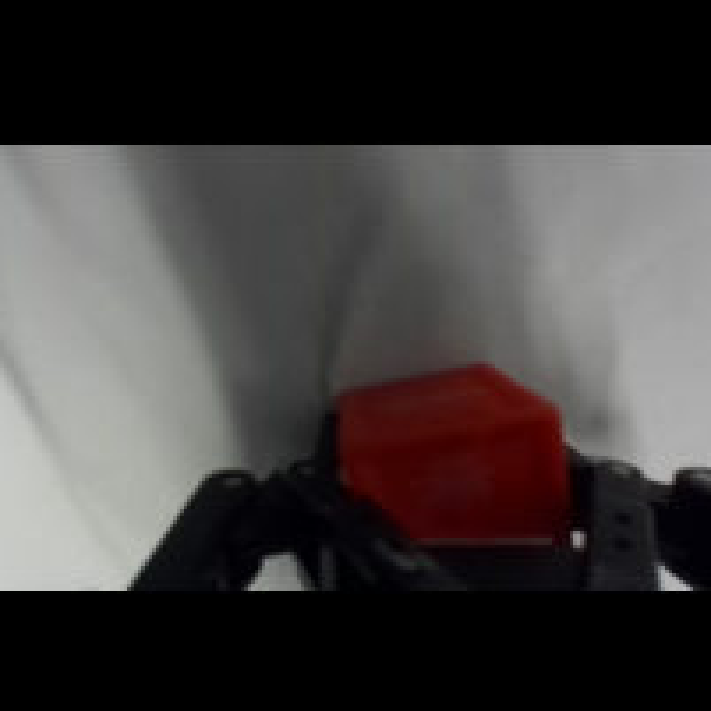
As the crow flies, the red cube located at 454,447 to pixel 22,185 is 15.4 centimetres.
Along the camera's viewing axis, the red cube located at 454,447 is 10.3 centimetres out.
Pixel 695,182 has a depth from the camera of 14.0 centimetres.
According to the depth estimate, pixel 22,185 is 13.7 centimetres from the camera.
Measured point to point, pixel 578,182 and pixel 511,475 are 9.8 centimetres apart.
